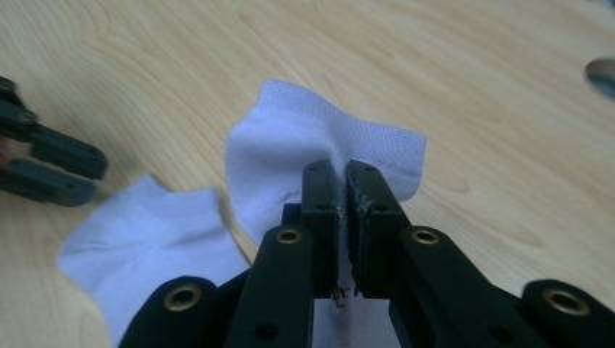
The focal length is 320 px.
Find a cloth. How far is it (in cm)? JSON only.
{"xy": [154, 238], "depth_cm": 19.2}
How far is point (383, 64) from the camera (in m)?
0.264
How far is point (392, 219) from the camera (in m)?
0.073
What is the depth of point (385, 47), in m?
0.275
